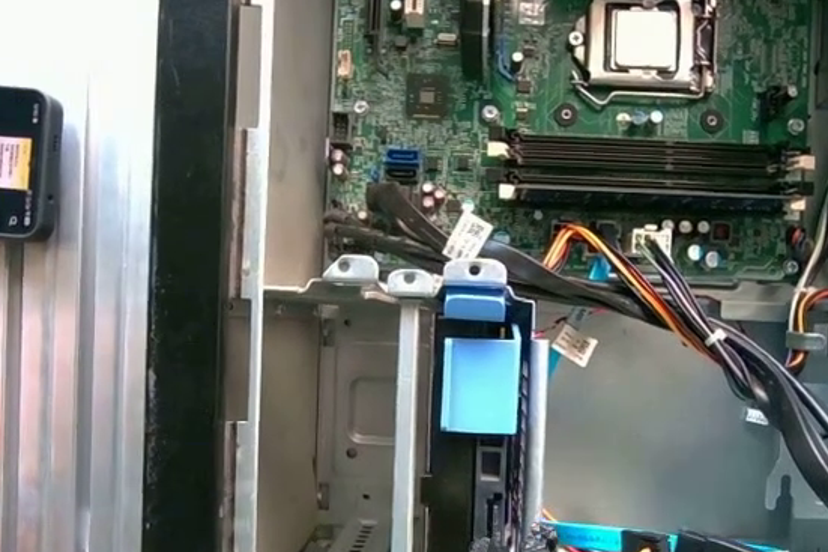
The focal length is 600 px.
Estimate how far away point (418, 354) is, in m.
0.17
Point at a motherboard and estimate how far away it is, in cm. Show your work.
Position in the image: (628, 100)
Opposite edges: (333, 118), (809, 123)
Apparent size = √((809 − 333)² + (123 − 118)²) = 476 px
Real size ≈ 24.2 cm
Depth = focal length × real size ÷ apparent size = 600 × 24.2 ÷ 476 = 30.5 cm
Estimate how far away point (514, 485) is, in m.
0.17
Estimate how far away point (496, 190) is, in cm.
30.2
